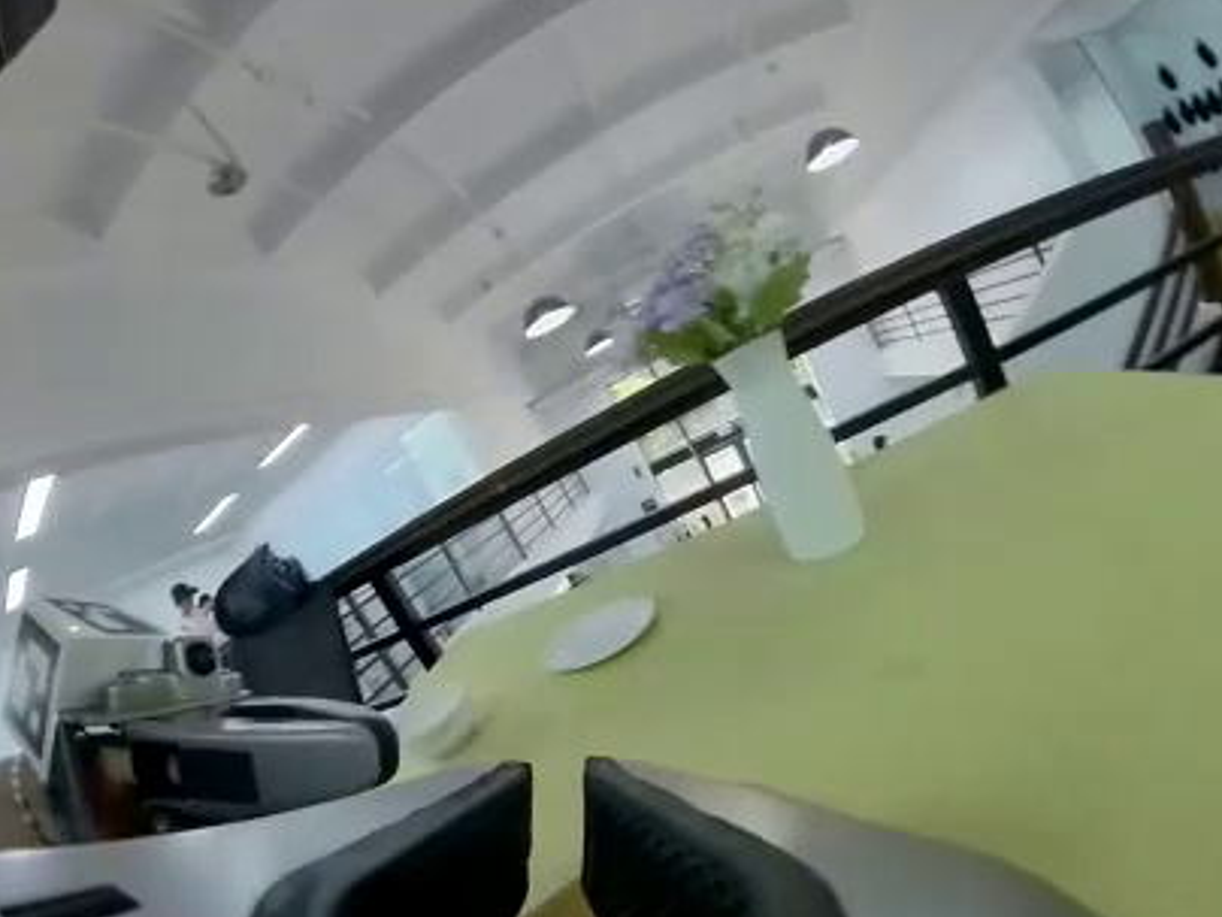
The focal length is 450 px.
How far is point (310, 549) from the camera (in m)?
5.406
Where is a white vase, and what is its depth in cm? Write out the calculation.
Location: (800, 470)
Endpoints: (755, 461), (827, 435)
Size in the image = sqrt((827 - 755)^2 + (461 - 435)^2) = 77 px
True size: about 7.8 cm
Distance = focal length * true size / size in the image = 450 * 7.8 / 77 = 45.6 cm
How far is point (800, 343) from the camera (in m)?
0.722
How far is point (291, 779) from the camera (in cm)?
12.9
